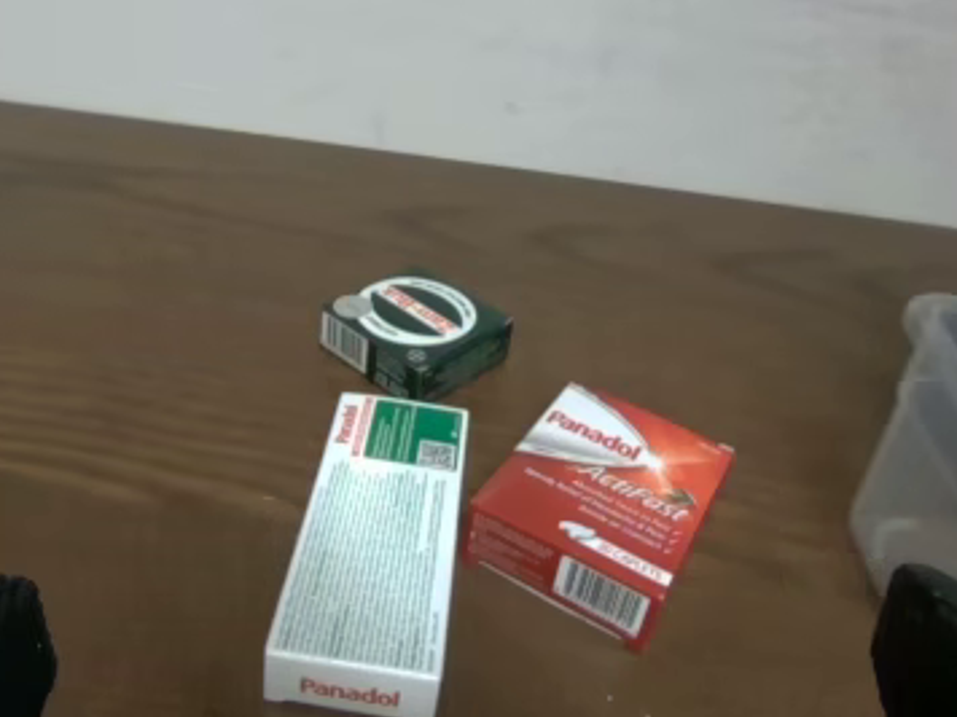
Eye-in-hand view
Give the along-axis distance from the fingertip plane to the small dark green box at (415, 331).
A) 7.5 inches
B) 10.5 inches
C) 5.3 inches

B

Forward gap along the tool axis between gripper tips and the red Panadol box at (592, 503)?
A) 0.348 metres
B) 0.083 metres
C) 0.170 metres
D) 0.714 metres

C

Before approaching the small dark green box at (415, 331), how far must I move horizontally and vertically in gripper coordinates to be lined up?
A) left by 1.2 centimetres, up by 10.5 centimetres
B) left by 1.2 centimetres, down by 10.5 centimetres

B

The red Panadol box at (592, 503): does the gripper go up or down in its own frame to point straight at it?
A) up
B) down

B

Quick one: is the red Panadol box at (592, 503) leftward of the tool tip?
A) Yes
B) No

B

